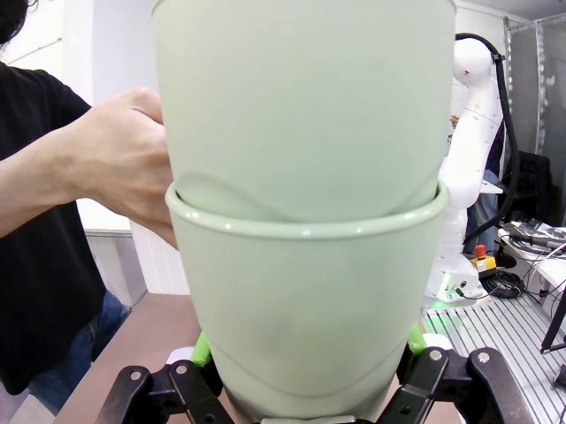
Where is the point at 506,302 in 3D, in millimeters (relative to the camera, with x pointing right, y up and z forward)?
(677, -257, 797)

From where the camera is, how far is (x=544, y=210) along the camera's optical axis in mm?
2273

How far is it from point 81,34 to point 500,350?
2.429 m

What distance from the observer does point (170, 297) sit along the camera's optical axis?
2.252 feet

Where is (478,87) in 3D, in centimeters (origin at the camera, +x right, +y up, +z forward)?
(47.2, 32.0, 63.8)

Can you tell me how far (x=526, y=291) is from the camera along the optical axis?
0.818 meters

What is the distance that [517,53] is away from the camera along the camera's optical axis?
106.15 inches

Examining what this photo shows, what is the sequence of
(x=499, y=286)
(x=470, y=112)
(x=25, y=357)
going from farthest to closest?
1. (x=499, y=286)
2. (x=470, y=112)
3. (x=25, y=357)

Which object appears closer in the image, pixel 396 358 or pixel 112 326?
pixel 396 358

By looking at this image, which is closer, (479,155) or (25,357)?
(25,357)

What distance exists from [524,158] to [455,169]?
243.9 centimetres

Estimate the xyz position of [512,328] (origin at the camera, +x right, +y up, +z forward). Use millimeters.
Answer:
(619, -299, 684)

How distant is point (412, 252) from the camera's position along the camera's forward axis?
0.067 m

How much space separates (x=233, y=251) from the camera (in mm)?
64

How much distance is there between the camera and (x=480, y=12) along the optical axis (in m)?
2.795

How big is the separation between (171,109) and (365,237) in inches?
1.88

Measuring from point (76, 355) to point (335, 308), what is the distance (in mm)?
717

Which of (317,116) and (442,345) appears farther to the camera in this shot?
(442,345)

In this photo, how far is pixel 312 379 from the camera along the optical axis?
7.8 cm

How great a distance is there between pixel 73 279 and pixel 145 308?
0.172 m

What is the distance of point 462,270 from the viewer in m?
0.834

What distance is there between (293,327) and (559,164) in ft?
11.735

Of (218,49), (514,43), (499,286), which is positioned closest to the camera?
(218,49)
